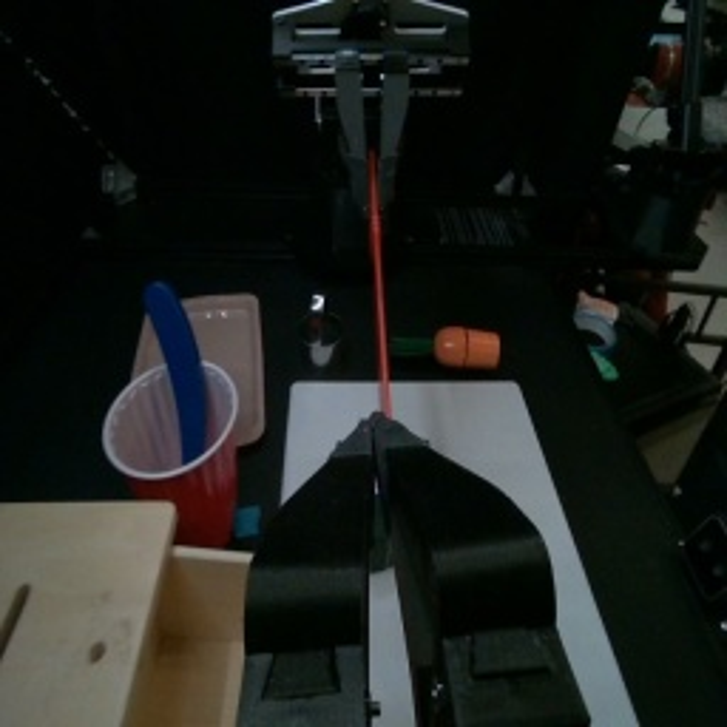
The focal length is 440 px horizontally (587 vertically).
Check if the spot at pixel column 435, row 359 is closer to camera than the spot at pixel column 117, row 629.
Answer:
No.
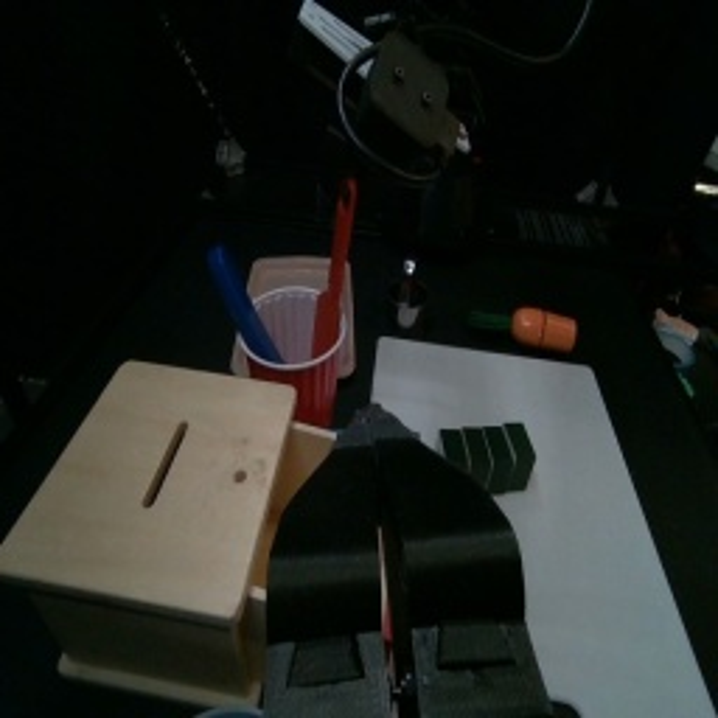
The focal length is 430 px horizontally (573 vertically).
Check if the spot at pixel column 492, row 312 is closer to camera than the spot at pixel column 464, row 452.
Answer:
No.
